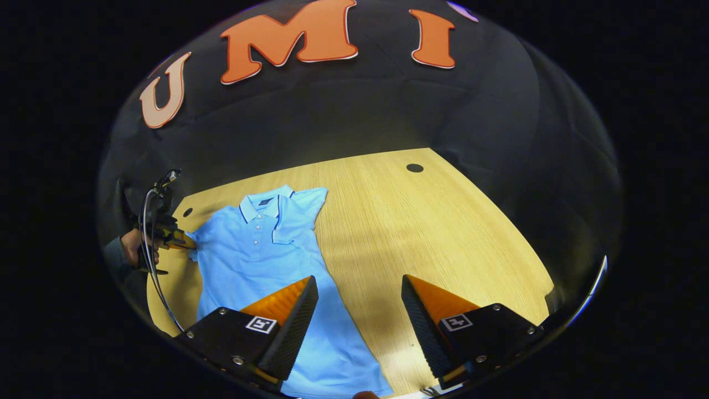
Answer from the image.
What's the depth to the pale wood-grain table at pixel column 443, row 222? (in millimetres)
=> Somewhere near 330 mm.
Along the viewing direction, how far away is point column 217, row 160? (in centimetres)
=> 45.8 cm from the camera.
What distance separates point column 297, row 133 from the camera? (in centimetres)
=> Its depth is about 47.1 cm.
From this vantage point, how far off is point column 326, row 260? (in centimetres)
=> Depth: 29.1 cm.
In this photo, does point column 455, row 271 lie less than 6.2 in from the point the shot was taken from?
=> No.
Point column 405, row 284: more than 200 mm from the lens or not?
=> No.
